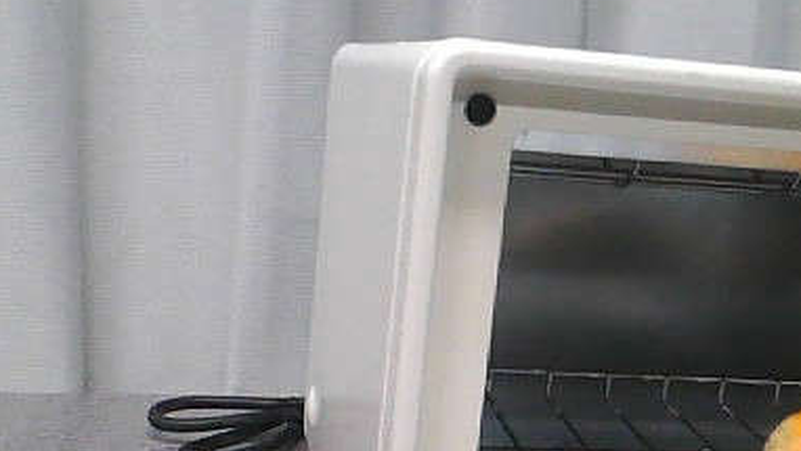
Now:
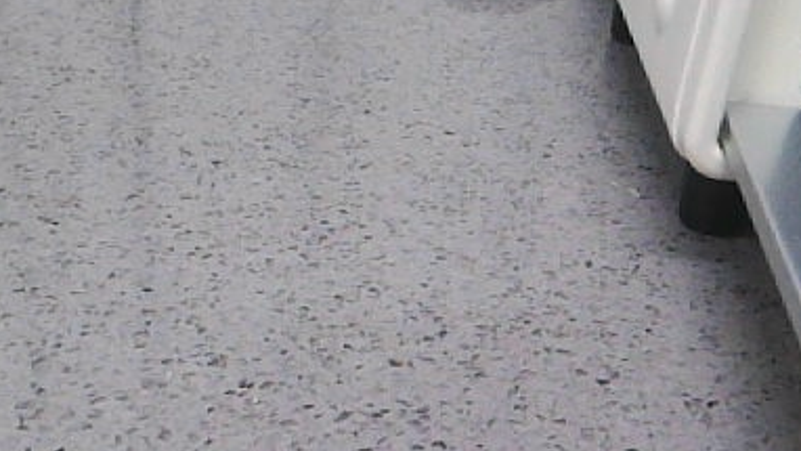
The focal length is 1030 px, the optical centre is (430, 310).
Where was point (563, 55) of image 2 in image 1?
out of view
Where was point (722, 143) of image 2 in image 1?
out of view
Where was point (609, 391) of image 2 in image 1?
out of view
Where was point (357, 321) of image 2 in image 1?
out of view
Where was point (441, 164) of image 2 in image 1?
out of view
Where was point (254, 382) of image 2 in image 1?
out of view
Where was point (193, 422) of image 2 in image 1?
out of view
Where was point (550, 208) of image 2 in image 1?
out of view
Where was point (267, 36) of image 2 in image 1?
out of view
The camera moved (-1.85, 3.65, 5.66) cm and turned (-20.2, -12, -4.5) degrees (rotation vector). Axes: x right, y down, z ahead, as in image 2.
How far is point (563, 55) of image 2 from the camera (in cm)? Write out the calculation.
Match in image 1: out of view, so can't triangulate
Depth by eye ≈ 38.4 cm
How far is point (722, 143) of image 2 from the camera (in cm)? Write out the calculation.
Match in image 1: out of view, so can't triangulate
Depth by eye ≈ 24.3 cm
